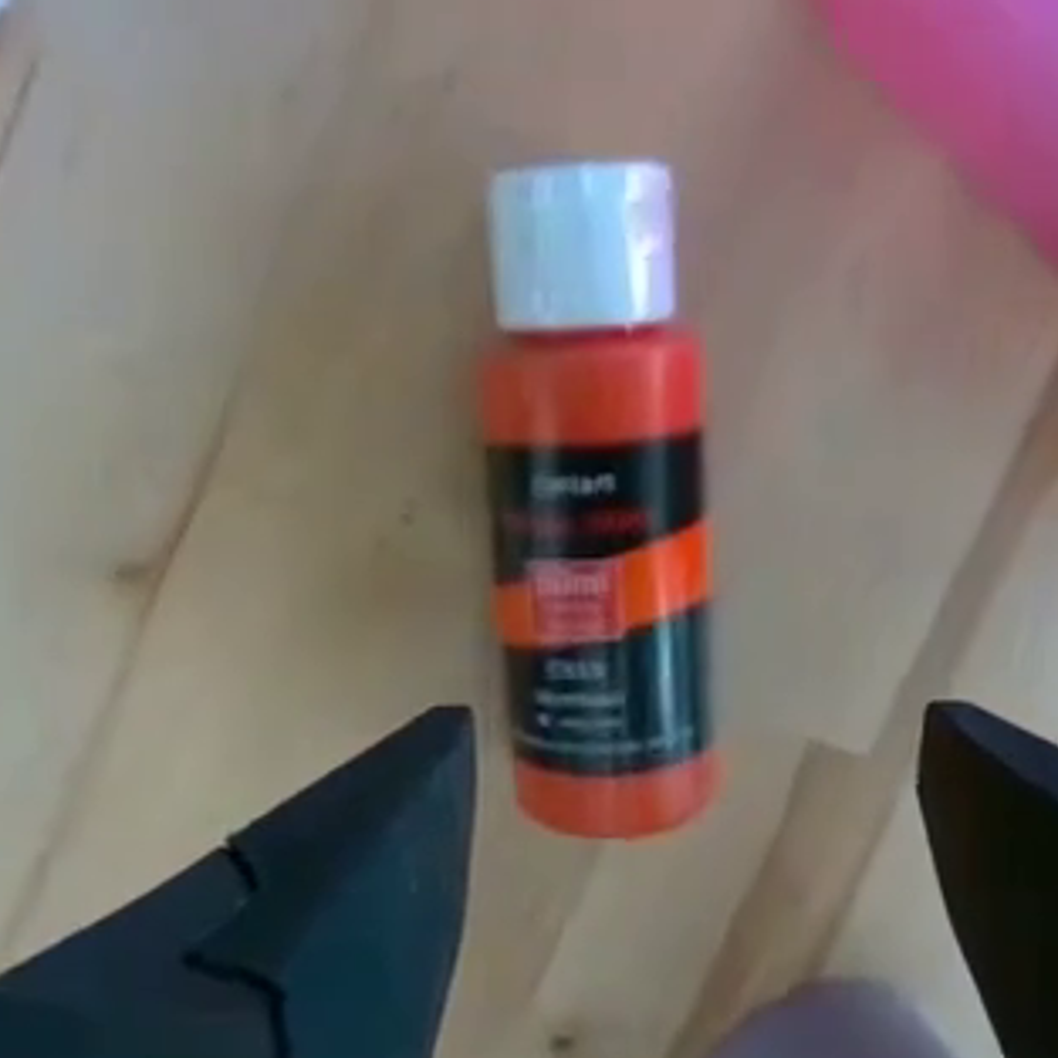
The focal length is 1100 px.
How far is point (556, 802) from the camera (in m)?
0.170
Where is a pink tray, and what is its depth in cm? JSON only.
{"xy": [1049, 69], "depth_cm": 13.8}
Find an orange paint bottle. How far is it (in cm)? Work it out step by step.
Pixel: (593, 376)
Edges: (580, 163), (615, 835)
Span in pixels = √((615 - 580)² + (835 - 163)²) = 673 px
Physical span ≈ 9.8 cm
Depth = focal length · physical span / span in pixels = 1100 · 9.8 / 673 = 16.0 cm
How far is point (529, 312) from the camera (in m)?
0.153
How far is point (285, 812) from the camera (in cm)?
8.0
